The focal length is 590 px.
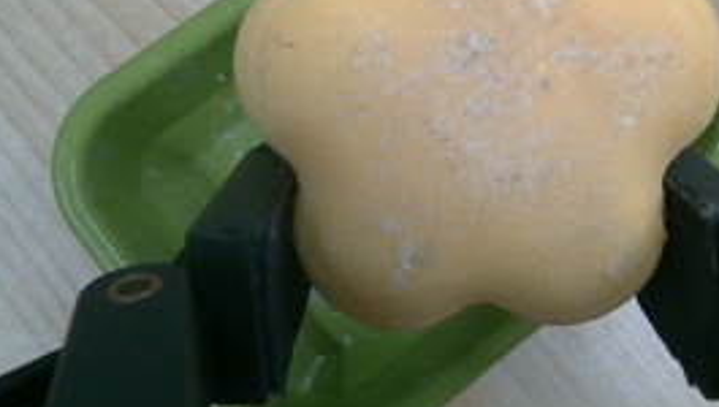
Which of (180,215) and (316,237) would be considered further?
(180,215)

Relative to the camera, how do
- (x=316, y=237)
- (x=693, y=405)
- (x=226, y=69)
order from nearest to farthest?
(x=316, y=237)
(x=226, y=69)
(x=693, y=405)

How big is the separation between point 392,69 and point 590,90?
0.025 metres

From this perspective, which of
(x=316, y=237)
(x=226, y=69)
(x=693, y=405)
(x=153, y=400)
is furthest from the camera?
(x=693, y=405)

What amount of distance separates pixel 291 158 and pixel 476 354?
56 millimetres

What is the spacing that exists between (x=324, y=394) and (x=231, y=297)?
6.4 cm

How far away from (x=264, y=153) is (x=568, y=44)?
0.046 meters

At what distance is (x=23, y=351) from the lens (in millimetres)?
154

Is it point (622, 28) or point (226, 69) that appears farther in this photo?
point (226, 69)

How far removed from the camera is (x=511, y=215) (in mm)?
72

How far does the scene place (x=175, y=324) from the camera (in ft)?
0.210

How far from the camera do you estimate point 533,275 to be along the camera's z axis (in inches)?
2.93

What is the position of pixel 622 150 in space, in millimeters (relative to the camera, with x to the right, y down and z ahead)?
(34, -7, 72)

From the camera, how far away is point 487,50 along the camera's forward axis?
69 millimetres

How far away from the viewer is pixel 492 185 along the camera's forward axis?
0.072m

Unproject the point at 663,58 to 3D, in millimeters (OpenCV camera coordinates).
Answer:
(38, -18, 69)

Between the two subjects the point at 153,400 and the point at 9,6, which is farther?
the point at 9,6

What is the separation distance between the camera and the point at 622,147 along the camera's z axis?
72 millimetres

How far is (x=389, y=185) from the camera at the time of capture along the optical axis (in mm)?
73

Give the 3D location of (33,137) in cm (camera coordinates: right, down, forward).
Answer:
(-7.9, -1.7, 15.3)

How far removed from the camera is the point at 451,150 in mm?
71

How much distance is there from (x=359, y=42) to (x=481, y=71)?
1.5 cm

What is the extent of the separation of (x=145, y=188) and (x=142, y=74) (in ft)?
0.080
